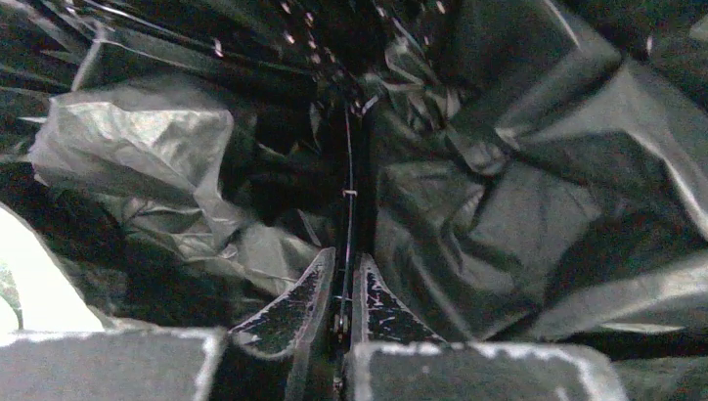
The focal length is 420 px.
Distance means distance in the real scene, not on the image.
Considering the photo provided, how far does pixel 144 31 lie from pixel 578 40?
0.500 feet

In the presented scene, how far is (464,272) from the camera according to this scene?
14.8cm

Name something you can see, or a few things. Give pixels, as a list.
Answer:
- thin black rib [346, 209]

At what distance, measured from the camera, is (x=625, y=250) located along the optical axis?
0.11m

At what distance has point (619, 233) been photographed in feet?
0.39

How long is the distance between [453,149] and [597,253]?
0.06 metres

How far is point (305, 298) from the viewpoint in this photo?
98 mm

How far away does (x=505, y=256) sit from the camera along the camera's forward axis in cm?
14.2

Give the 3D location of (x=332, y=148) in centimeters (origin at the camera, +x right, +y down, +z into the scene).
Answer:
(-0.9, -2.3, 18.5)

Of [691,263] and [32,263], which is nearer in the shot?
[691,263]

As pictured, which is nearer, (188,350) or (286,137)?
(188,350)

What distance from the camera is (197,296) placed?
19.3 cm

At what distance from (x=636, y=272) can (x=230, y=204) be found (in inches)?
5.28

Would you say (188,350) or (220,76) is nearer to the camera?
(188,350)

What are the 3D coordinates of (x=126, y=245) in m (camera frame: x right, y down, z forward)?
(-0.107, 0.021, 0.201)

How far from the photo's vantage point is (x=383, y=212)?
0.17 meters

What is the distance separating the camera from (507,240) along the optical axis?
142 mm

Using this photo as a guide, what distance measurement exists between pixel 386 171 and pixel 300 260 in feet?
0.16
